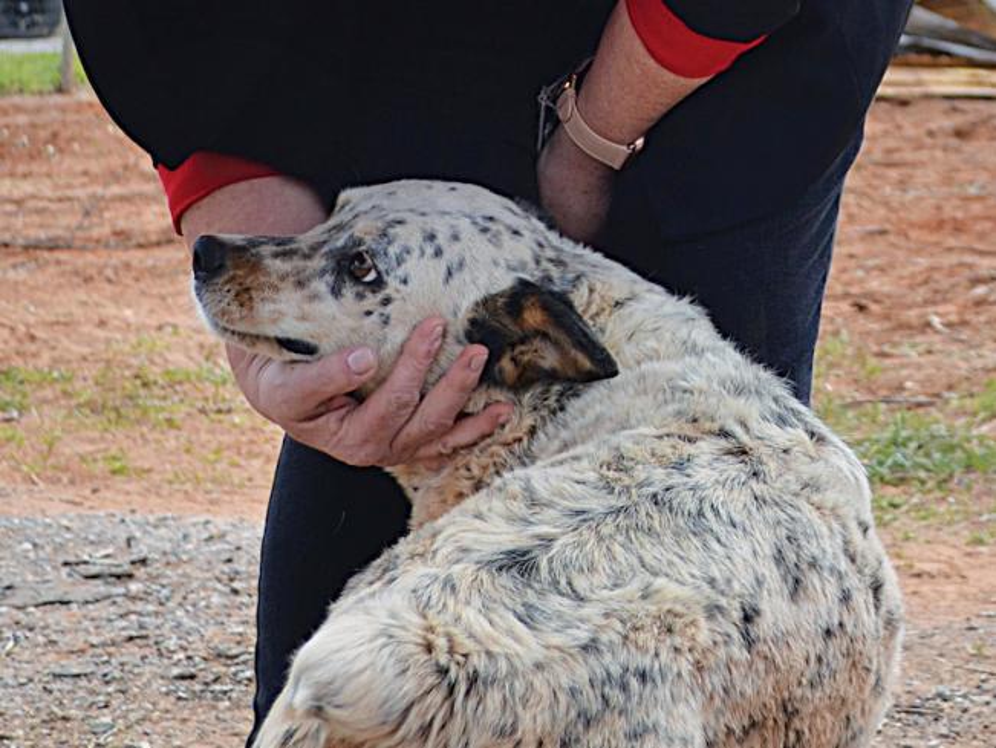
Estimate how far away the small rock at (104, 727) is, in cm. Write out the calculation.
Opposite edges: (89, 728), (116, 725)
Actual span ≈ 6.5 cm
Apparent span = sqrt((116 - 89)^2 + (728 - 725)^2) = 27 px
Focal length ≈ 1770 px
Distance = focal length * actual span / apparent span = 1770 * 6.5 / 27 = 426.1 cm
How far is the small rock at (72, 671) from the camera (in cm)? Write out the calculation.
Opposite edges: (49, 672), (96, 671)
Actual span ≈ 12.1 cm
Apparent span = sqrt((96 - 49)^2 + (672 - 671)^2) = 47 px
Distance = focal length * actual span / apparent span = 1770 * 12.1 / 47 = 455.7 cm
